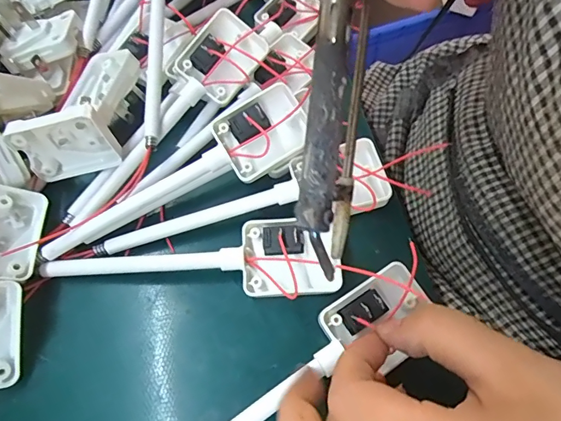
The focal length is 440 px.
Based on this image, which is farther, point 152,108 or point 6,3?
point 6,3

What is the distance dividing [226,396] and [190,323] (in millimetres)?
38

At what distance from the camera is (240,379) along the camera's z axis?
201 millimetres

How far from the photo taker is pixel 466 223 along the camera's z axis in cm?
28.2

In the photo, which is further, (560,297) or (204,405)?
(560,297)

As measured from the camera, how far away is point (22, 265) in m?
0.213

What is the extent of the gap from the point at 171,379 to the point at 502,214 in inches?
8.14

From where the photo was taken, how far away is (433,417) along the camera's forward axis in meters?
0.128

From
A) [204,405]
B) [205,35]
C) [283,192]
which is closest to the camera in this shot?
[204,405]

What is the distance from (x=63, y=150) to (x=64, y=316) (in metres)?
0.091

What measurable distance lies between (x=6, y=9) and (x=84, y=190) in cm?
15.2

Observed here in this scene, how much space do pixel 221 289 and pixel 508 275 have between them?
0.176 metres

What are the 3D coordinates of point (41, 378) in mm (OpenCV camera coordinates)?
(-115, 81, 210)

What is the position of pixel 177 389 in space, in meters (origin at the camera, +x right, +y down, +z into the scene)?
(-0.047, 0.083, 0.202)

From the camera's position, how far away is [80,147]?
0.244 m

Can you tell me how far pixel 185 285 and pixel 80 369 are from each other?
65mm

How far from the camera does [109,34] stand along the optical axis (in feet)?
0.972

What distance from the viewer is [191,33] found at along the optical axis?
0.285 m

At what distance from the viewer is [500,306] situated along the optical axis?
0.917 feet

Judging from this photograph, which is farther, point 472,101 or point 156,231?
point 472,101

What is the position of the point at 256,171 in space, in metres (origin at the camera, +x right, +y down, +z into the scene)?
(-0.012, -0.020, 0.228)

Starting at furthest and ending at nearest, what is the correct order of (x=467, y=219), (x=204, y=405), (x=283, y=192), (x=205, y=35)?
(x=467, y=219) > (x=205, y=35) > (x=283, y=192) > (x=204, y=405)

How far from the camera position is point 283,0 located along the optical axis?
293mm
